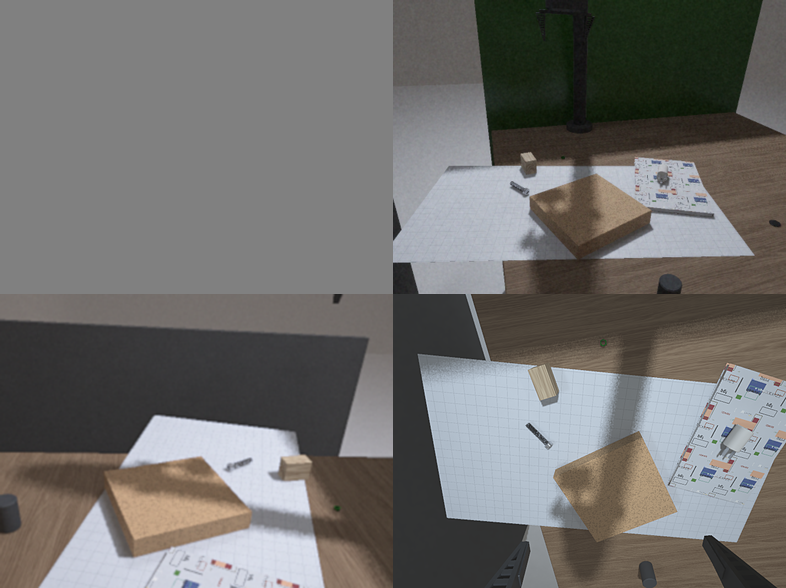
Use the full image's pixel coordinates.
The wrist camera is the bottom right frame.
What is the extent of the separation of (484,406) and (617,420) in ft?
0.765

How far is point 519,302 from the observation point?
351mm

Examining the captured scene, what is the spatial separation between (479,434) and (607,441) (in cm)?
23.3

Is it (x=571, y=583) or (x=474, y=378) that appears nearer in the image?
(x=474, y=378)

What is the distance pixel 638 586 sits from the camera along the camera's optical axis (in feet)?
1.929

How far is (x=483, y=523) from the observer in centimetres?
90.2

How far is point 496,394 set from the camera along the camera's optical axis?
0.405 metres

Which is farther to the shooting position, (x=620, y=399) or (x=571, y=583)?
(x=571, y=583)

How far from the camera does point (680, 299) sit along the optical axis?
0.346 meters

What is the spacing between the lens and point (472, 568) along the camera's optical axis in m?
0.801

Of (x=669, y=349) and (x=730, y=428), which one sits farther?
(x=730, y=428)

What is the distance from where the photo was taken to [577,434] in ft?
1.415

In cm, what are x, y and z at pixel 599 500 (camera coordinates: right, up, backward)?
(1.8, -11.2, -44.9)

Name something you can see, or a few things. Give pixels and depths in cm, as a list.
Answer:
- bolt (539, 436): 42.2 cm
- book (716, 421): 40.6 cm
- nut (605, 344): 36.6 cm
- plug (736, 440): 39.1 cm
- cylinder (647, 574): 52.0 cm
- box (616, 487): 43.8 cm

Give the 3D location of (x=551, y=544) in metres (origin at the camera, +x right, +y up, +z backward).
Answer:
(-0.086, -0.235, -0.538)

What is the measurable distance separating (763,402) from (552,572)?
1.680m

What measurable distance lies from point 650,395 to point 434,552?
0.694m

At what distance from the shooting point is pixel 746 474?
1.465 ft
